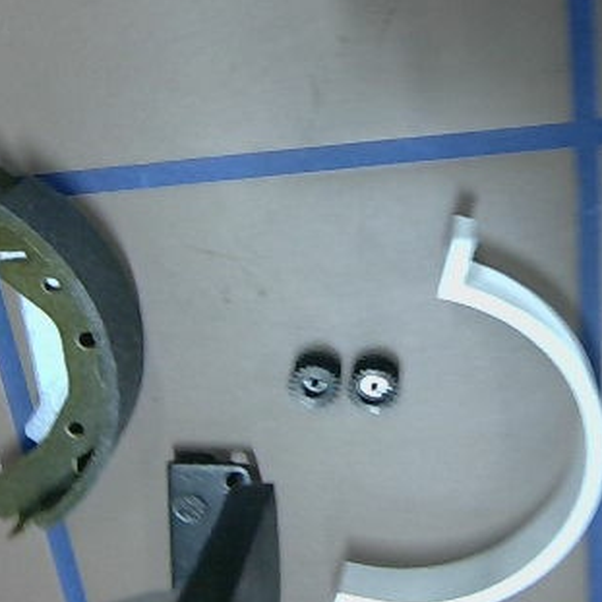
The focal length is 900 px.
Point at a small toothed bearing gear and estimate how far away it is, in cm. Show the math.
Pixel: (314, 384)
Endpoints: (315, 349), (315, 407)
Size in pixels = 407 − 349 = 58 px
Physical size ≈ 2.4 cm
Depth = focal length × physical size / size in pixels = 900 × 2.4 / 58 = 37.2 cm
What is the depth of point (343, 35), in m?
0.328
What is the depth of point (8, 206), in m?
0.320
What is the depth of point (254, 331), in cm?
36.8
